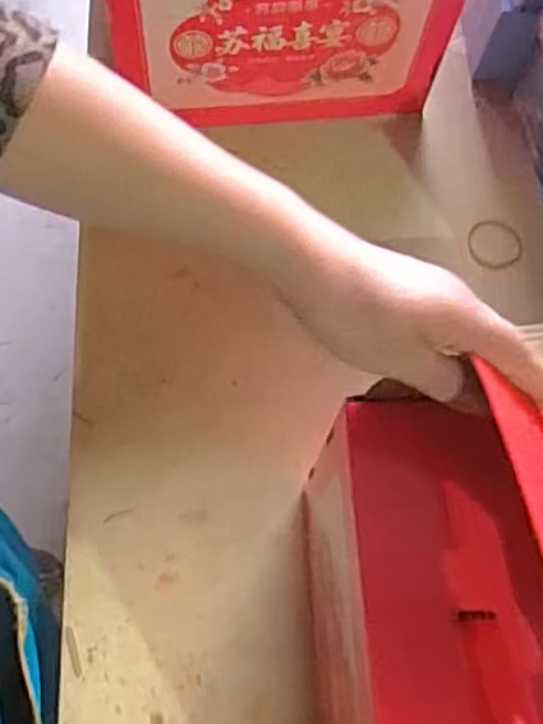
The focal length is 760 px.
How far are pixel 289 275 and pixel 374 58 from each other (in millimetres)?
489

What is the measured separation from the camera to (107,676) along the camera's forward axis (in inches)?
25.83

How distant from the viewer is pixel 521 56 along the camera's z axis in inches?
32.39

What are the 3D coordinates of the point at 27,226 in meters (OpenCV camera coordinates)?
(-0.510, -0.286, 1.510)

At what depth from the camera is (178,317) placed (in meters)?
0.750

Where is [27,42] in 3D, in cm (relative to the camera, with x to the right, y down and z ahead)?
(-10.5, -13.8, 30.2)

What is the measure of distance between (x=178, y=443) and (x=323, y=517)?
0.647 feet

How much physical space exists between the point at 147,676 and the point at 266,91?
56.4 cm

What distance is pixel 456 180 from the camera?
3.173 ft

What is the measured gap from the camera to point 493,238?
31.70 inches

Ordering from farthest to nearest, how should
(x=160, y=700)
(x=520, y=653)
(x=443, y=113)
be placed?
(x=443, y=113) → (x=160, y=700) → (x=520, y=653)

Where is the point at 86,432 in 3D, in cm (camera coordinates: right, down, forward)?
(-17.6, 6.1, 71.2)

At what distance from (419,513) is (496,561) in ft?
0.144

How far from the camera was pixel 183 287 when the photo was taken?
29.72 inches

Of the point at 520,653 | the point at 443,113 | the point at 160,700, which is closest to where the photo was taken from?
the point at 520,653

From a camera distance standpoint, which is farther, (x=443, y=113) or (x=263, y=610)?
(x=443, y=113)

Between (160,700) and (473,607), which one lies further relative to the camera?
(160,700)

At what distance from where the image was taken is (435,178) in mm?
983

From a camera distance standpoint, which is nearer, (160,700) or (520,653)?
(520,653)

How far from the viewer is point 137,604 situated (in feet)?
2.213

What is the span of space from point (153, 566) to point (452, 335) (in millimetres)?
404

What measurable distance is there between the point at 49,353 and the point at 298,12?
3.082 feet

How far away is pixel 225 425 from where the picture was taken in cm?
73.1
